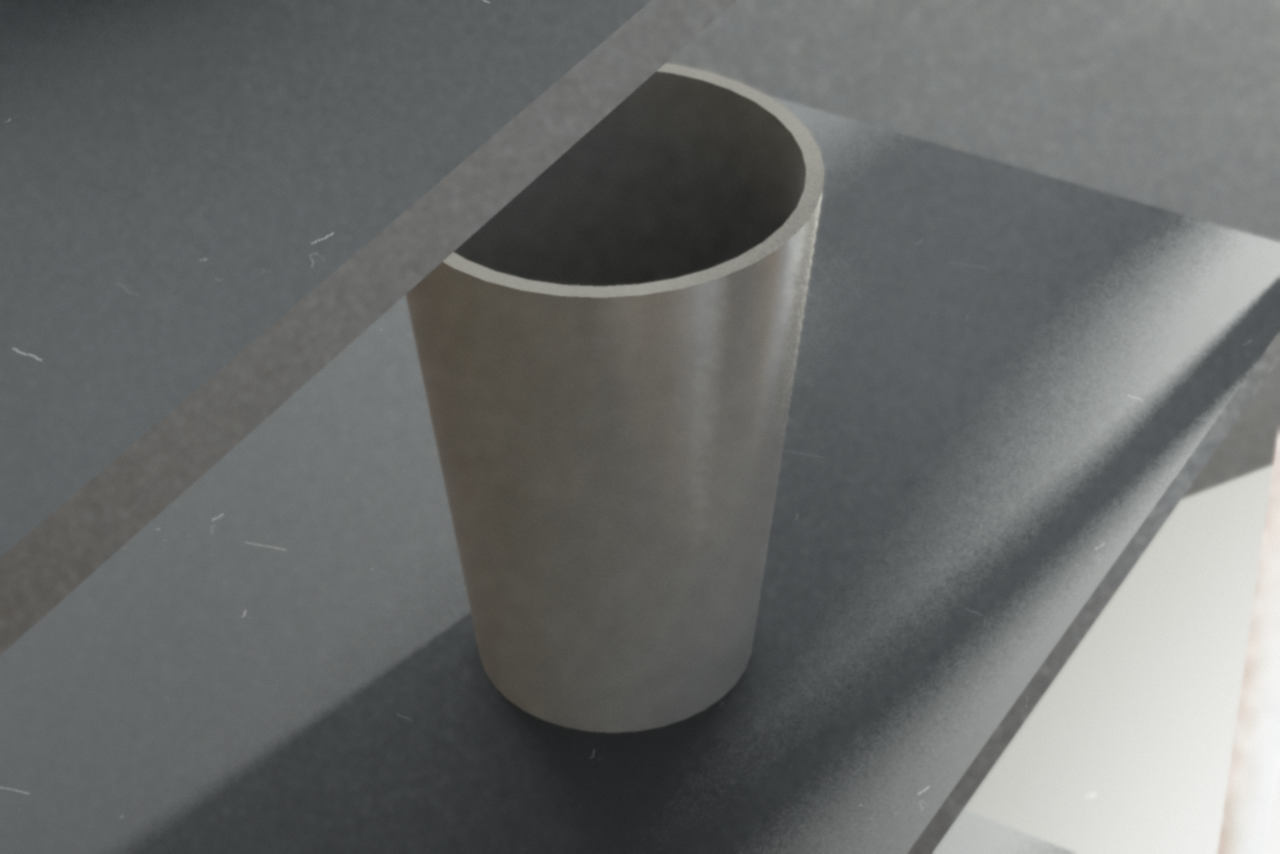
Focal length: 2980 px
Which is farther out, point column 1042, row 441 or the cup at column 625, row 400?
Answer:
point column 1042, row 441
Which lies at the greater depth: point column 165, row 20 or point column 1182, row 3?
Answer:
point column 1182, row 3
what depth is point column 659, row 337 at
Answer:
0.469 metres
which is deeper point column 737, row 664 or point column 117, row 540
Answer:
point column 737, row 664
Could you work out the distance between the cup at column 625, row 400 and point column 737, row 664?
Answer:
0.080 metres
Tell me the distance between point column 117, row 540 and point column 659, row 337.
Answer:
0.208 metres
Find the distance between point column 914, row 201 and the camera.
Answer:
0.668 metres
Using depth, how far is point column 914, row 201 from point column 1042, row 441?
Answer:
0.090 metres
